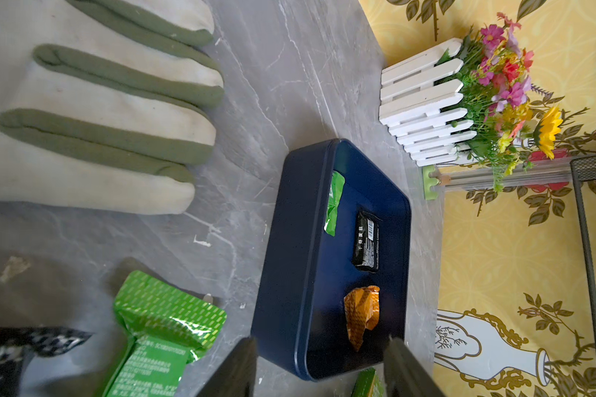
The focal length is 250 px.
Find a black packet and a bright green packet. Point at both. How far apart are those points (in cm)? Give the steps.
Black packet: pixel (364, 260), depth ≈ 31.9 cm
Bright green packet: pixel (337, 194), depth ≈ 29.3 cm
Offset in the image plane ≈ 8.6 cm
Depth offset = 31.9 - 29.3 = 2.6 cm
Distance = √(offset in the image plane² + depth offset²) = √(8.6² + 2.6²) = 9.0 cm
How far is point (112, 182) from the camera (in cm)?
13.2
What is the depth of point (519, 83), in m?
0.32
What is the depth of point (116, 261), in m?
0.14
